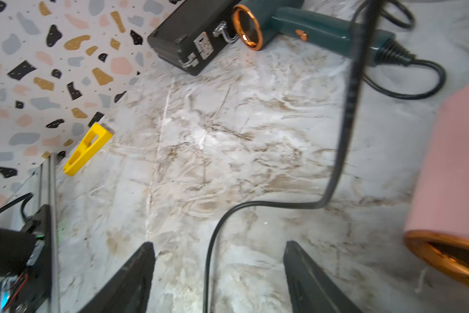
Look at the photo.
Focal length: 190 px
How far apart sideways are the gripper tips and the pink hair dryer at (433, 235), and in what direction? In cm, please. Count right as positive. +11.3
Q: fingertip offset to the black case at (183, 41) in gripper frame? In cm, please. Use signs: + is right and up and forward. [-7.2, +9.4, +33.7]
How far ahead of the fingertips is the pink hair dryer at (433, 235), measured along the gripper's pointing direction? In cm, please. 0.7
